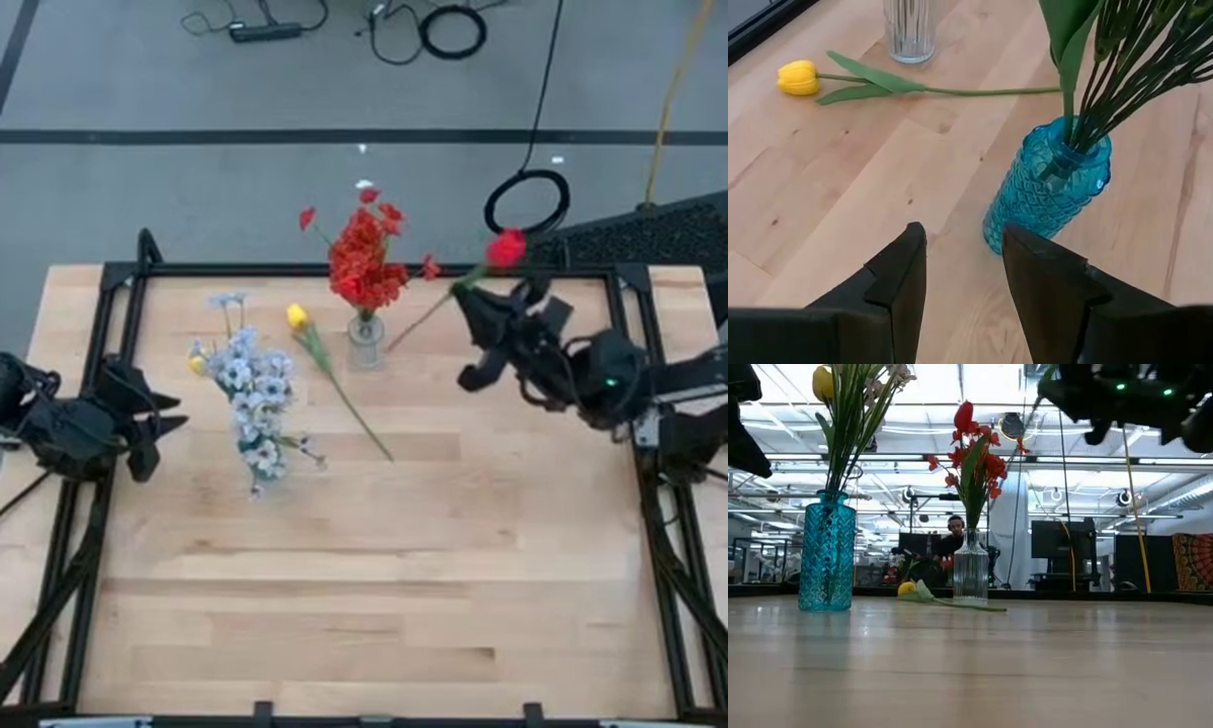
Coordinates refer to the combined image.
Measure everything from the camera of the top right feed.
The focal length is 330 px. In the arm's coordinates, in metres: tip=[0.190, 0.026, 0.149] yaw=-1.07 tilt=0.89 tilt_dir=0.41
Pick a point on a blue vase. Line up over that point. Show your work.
Blue vase: at (1047, 197)
Spot straight below the gripper: (923, 320)
Gap right in the picture ≈ 0.066 m
Gap up in the picture ≈ 0.054 m
Picture right, in the arm's axes = (cos(yaw), sin(yaw)) = (cos(-1.07), sin(-1.07)) = (0.480, -0.877)
Picture up, in the arm's axes = (-sin(yaw), cos(yaw)) = (0.877, 0.480)
Move = gap right × picture right + gap up × picture up = 0.066 × (0.480, -0.877) + 0.054 × (0.877, 0.480) = (0.079, -0.032) m
New position = tip + move = (0.190, 0.026) + (0.079, -0.032) = (0.269, -0.006) m
Distance to move = √(0.079² + (-0.032)²) = 0.085 m
Already lined up (within 0.02 m)? 0.085 ≥ 0.02, so no
